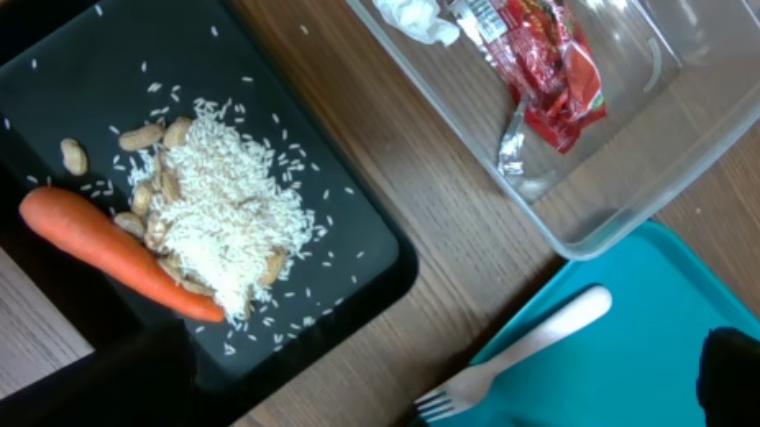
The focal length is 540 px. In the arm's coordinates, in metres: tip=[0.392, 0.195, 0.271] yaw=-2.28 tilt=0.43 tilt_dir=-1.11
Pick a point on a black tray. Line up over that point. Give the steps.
Black tray: pixel (123, 23)
Going straight down, the gripper lands at: (377, 181)
Error right in the image ~ -0.158 m
Error up in the image ~ 0.099 m
Image right, in the arm's axes = (cos(yaw), sin(yaw)) = (cos(-2.28), sin(-2.28)) = (-0.651, -0.759)
Image up, in the arm's axes = (-sin(yaw), cos(yaw)) = (0.759, -0.651)
Move = error right * image right + error up * image up = -0.158 * (-0.651, -0.759) + 0.099 * (0.759, -0.651) = (0.178, 0.055) m
Goal = tip + move = (0.392, 0.195) + (0.178, 0.055) = (0.570, 0.250) m
Length of the move = sqrt(0.178**2 + 0.055**2) = 0.186 m
Already lined up (within 0.02 m)? 0.186 >= 0.02, so no
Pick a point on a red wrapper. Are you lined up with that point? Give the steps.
Red wrapper: pixel (509, 10)
Going straight down, the gripper lands at: (377, 181)
Error right in the image ~ 0.084 m
Error up in the image ~ 0.113 m
Image right, in the arm's axes = (cos(yaw), sin(yaw)) = (cos(-2.28), sin(-2.28)) = (-0.651, -0.759)
Image up, in the arm's axes = (-sin(yaw), cos(yaw)) = (0.759, -0.651)
Move = error right * image right + error up * image up = 0.084 * (-0.651, -0.759) + 0.113 * (0.759, -0.651) = (0.031, -0.137) m
Goal = tip + move = (0.392, 0.195) + (0.031, -0.137) = (0.423, 0.058) m
Length of the move = sqrt(0.031**2 + (-0.137)**2) = 0.140 m
Lined up (within 0.02 m)? 0.140 >= 0.02, so no
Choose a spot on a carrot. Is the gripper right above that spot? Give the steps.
Carrot: pixel (64, 217)
Going straight down, the gripper lands at: (377, 181)
Error right in the image ~ -0.182 m
Error up in the image ~ -0.018 m
Image right, in the arm's axes = (cos(yaw), sin(yaw)) = (cos(-2.28), sin(-2.28)) = (-0.651, -0.759)
Image up, in the arm's axes = (-sin(yaw), cos(yaw)) = (0.759, -0.651)
Move = error right * image right + error up * image up = -0.182 * (-0.651, -0.759) + (-0.018) * (0.759, -0.651) = (0.105, 0.150) m
Goal = tip + move = (0.392, 0.195) + (0.105, 0.150) = (0.497, 0.345) m
Length of the move = sqrt(0.105**2 + 0.150**2) = 0.183 m
Lined up (within 0.02 m)? 0.183 >= 0.02, so no
